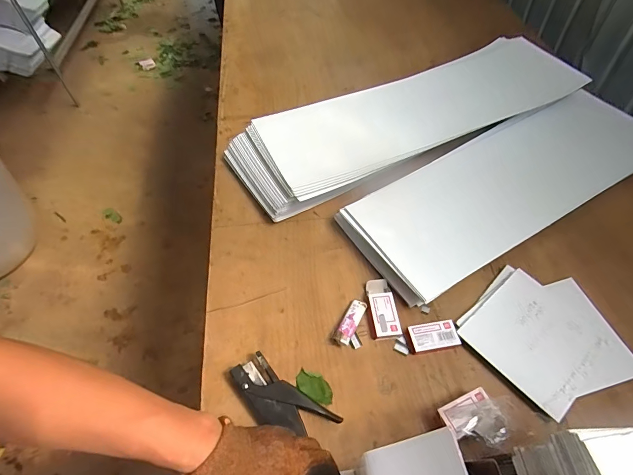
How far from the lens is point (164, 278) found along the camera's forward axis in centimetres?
163.0

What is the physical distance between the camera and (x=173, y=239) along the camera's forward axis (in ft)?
5.735

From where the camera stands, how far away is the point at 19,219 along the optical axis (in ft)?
5.096

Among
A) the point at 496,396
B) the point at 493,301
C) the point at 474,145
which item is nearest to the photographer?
the point at 496,396

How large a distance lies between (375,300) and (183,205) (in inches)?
59.64

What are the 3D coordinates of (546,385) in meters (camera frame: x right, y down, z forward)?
(0.306, 0.197, 0.483)

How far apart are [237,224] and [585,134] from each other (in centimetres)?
71.8

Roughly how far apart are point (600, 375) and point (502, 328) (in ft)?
0.431

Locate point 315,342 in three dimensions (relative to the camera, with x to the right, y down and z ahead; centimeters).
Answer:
(-0.1, 15.5, 53.8)

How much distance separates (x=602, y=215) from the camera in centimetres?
66.8

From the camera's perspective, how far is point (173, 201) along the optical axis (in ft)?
6.100

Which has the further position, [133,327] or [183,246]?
[183,246]

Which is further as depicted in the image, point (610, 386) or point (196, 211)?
point (196, 211)

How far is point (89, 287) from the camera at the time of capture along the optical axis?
161.8 centimetres

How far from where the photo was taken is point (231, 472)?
32.5 cm

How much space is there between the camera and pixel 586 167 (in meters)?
0.709

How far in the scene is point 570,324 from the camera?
0.540 m

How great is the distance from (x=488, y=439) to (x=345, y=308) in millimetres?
244

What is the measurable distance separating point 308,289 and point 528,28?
52.60 inches

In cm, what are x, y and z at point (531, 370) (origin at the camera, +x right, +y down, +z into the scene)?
(29.3, 18.1, 49.6)

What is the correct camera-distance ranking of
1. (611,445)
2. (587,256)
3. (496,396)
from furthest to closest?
(587,256)
(496,396)
(611,445)

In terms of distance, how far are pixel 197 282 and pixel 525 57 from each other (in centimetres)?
140.1

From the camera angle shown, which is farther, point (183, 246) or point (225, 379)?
point (183, 246)
